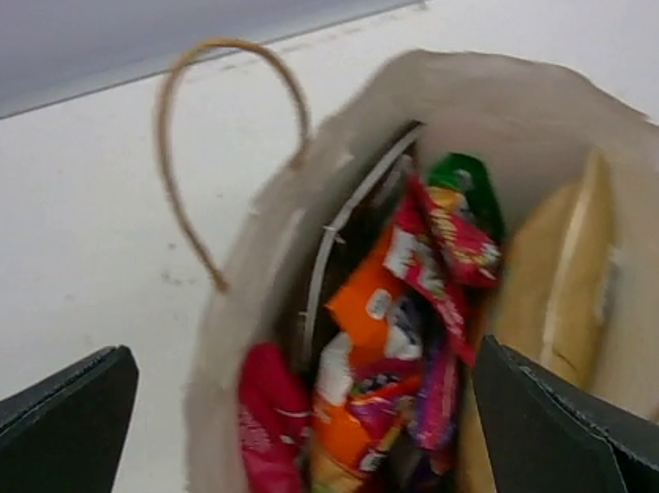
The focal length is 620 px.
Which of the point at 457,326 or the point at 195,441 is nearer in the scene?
the point at 195,441

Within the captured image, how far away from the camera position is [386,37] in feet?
2.305

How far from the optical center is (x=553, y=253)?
0.334 m

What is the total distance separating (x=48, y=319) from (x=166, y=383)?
13.2cm

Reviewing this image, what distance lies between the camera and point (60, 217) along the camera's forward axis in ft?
2.028

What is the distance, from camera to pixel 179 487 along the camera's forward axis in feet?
1.692

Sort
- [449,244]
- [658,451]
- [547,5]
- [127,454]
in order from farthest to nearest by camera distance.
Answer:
[547,5]
[127,454]
[449,244]
[658,451]

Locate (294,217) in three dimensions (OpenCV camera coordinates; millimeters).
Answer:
(-18, -15, 331)

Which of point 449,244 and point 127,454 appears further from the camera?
point 127,454

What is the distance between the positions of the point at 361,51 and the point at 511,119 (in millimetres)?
373

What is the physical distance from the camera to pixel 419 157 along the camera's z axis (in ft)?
1.301

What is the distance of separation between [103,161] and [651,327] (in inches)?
21.03

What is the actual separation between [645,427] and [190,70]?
665 millimetres

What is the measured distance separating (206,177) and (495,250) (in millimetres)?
352

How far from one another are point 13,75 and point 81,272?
247 mm

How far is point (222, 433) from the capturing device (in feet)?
1.001

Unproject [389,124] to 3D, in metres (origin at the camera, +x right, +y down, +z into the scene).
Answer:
(0.035, -0.071, 0.362)

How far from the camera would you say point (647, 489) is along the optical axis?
0.072m

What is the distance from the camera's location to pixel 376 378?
329 mm

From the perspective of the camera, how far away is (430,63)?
1.089 feet

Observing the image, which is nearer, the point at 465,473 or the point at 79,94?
the point at 465,473

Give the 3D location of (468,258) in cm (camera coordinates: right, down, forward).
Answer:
(8.1, 0.7, 35.9)

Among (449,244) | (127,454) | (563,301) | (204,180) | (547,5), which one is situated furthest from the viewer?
(547,5)
